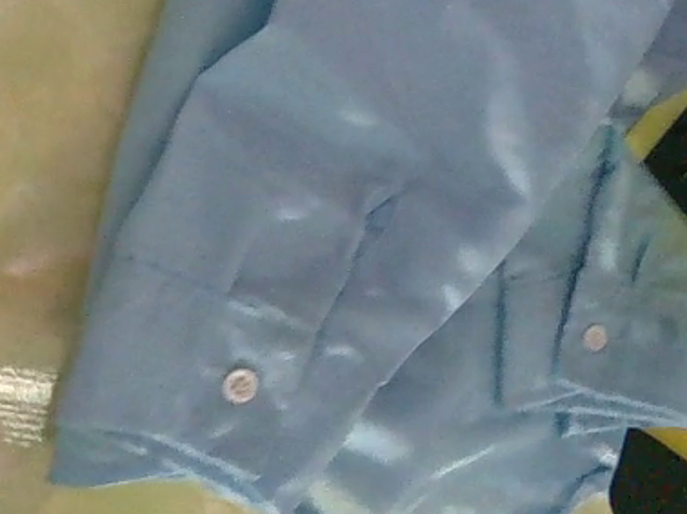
Prompt: Report fingertip-to-light blue shirt near x=382, y=207 range.
Response: 184mm

Prompt: Fingertips to the white button near x=240, y=385, what's the distance?
Response: 156mm

